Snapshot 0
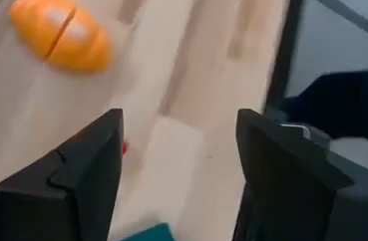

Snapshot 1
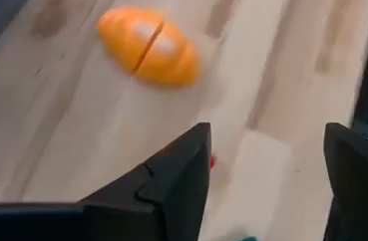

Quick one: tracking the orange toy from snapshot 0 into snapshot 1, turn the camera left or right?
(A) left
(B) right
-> (B) right
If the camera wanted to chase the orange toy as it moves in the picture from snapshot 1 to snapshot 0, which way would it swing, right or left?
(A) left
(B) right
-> (A) left
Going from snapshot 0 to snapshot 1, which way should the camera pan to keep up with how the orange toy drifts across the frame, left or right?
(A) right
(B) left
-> (A) right
